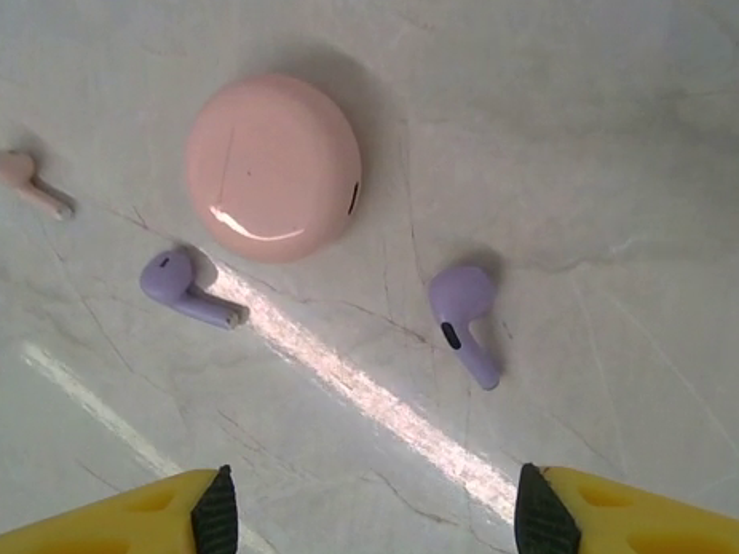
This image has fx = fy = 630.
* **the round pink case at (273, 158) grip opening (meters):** 0.05
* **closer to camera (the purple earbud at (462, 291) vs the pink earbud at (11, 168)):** purple earbud
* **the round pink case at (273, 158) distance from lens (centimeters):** 16
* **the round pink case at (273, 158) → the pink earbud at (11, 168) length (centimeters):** 10
